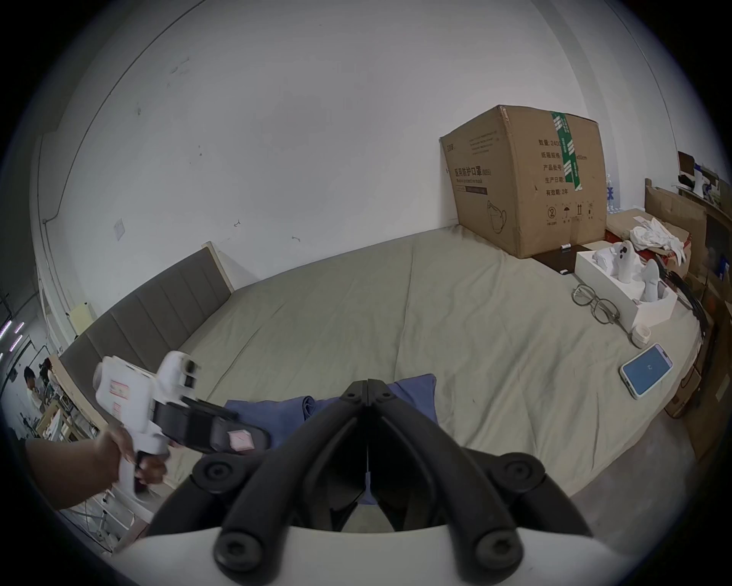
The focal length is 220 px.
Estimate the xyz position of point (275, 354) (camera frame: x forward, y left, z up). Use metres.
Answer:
(0.524, 0.239, -0.161)

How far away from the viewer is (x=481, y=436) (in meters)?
0.225

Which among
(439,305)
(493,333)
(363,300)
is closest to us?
(493,333)

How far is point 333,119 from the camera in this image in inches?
34.52

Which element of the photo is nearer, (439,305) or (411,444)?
(411,444)

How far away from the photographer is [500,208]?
0.638 meters

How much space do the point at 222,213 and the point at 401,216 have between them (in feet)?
3.581

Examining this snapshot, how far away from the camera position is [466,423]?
0.822ft

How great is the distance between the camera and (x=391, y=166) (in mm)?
1001

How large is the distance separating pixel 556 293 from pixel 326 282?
78.7 centimetres

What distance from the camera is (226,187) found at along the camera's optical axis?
102.1cm

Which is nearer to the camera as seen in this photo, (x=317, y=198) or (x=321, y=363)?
(x=321, y=363)

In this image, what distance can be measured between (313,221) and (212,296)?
2.476 feet

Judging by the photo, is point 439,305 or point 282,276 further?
point 282,276

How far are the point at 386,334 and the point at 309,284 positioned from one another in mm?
545

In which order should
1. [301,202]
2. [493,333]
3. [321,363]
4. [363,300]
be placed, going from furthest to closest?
1. [301,202]
2. [363,300]
3. [321,363]
4. [493,333]

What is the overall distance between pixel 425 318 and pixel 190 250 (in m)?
1.608

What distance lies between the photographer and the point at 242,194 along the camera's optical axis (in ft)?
3.452

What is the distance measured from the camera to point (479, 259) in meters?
0.667

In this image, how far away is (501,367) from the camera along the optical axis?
0.308 metres

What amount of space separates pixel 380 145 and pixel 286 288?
0.862m

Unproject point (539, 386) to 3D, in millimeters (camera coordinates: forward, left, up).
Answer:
(246, -272, -146)

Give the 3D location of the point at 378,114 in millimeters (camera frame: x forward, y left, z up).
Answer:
(863, -64, 917)
